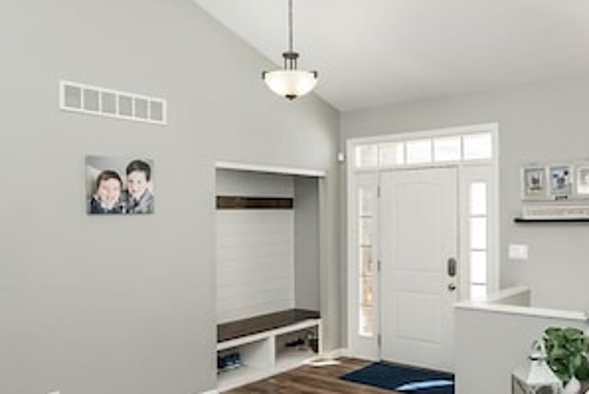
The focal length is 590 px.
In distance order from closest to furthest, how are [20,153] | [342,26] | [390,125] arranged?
[20,153]
[342,26]
[390,125]

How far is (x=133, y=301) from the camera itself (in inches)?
176

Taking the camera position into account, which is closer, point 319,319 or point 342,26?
point 342,26

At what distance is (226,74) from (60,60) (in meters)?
1.45

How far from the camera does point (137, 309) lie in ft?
14.8

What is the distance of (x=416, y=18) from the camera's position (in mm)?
4288

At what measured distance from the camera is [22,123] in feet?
12.7

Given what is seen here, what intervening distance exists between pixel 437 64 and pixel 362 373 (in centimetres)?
296

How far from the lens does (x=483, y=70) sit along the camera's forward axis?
4.86 meters

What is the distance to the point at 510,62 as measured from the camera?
15.2ft

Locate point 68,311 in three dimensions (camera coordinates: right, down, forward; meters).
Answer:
(-1.47, 0.74, 4.12)

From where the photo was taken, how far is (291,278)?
21.9ft

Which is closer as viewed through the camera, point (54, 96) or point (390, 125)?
point (54, 96)

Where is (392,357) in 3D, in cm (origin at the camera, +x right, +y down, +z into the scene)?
(100, 158, 597)

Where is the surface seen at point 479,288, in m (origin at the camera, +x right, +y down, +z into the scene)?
(1.71, 0.82, 5.35)

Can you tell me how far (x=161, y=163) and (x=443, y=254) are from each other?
8.96ft

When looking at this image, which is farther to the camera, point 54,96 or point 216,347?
point 216,347

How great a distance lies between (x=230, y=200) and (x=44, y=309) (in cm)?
223

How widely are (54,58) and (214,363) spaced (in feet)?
8.85

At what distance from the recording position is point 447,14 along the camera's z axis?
415 cm

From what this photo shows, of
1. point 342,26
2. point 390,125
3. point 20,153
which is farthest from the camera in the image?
point 390,125

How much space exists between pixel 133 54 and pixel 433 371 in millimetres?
3887

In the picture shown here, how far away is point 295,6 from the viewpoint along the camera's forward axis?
4.50 metres
